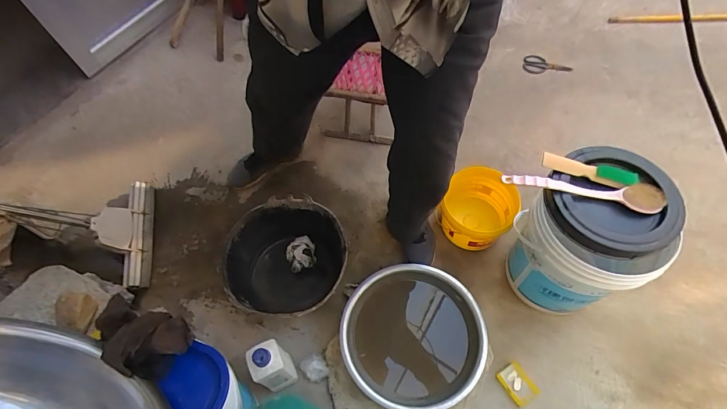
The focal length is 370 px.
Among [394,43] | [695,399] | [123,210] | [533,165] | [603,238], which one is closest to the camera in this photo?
[394,43]

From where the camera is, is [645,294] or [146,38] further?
[146,38]

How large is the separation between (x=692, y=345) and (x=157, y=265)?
168.7 centimetres

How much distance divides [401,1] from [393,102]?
0.834 ft

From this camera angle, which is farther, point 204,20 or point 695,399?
point 204,20

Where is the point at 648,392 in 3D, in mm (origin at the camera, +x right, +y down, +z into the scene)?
(788, 518, 1023)

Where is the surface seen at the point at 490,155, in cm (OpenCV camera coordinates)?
(49.8, -19.3, 145.6)

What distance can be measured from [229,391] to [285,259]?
0.550 meters

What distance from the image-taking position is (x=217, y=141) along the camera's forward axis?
149.8cm

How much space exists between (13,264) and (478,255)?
62.92 inches

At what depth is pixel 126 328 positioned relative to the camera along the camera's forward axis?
688 mm

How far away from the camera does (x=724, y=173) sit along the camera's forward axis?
1298 millimetres

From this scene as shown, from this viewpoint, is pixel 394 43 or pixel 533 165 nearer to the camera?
pixel 394 43

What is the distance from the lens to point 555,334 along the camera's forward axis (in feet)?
3.605

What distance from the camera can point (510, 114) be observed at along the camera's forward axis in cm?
154.1

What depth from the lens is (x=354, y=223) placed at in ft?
4.334

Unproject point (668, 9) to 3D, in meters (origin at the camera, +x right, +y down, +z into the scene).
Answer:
(1.340, -0.860, 1.632)

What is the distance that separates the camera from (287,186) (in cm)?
139.1

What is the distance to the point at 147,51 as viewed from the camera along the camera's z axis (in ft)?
4.908

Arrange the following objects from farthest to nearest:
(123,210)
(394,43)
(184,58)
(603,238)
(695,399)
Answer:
(184,58) > (123,210) > (695,399) > (603,238) > (394,43)

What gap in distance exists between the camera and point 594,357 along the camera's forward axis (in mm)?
1064

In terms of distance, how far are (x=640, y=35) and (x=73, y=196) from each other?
2362 mm

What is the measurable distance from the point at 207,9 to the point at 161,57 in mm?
297
